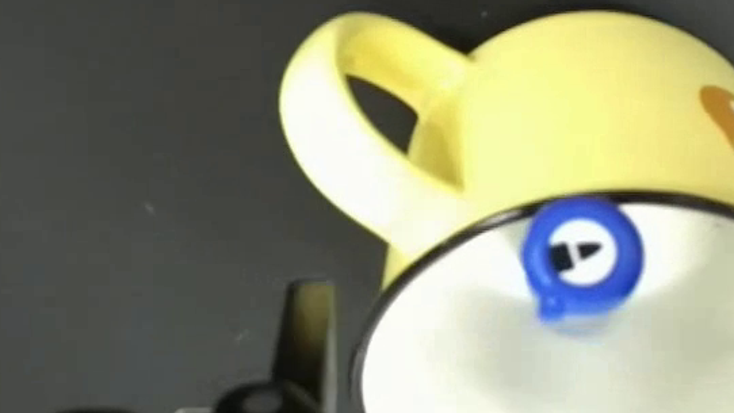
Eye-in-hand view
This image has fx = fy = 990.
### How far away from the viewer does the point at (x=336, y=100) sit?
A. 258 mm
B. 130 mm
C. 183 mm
C

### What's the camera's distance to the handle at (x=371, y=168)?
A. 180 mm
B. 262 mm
A

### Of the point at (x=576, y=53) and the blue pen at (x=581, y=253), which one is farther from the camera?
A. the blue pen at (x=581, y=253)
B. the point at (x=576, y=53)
B

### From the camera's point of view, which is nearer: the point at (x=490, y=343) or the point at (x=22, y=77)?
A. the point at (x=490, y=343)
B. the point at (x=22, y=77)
A

